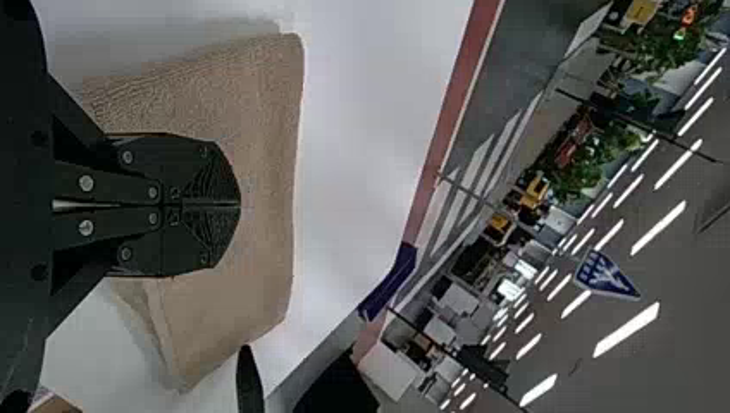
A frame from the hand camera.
Prompt: What's the range from the camera to the surface at 441,179?
Options: 3.75 metres | 7.99 metres | 1.76 metres | 0.82 metres
Response: 3.75 metres

Prompt: Depth of the surface at 200,358 from the viewer?
Options: 0.44 metres | 0.30 metres
Response: 0.44 metres

Prompt: The surface at 181,59 is it farther from camera than the surface at 658,265?
Options: No | Yes
Response: No

Prompt: Give an estimate of the distance between the surface at 696,357 and the surface at 396,150.
Options: 2.80 metres | 4.14 metres | 1.90 metres | 6.12 metres
Response: 4.14 metres

Prompt: depth check: the surface at 396,150 vs the surface at 696,357, which is farther
Options: the surface at 696,357 | the surface at 396,150
Response: the surface at 696,357

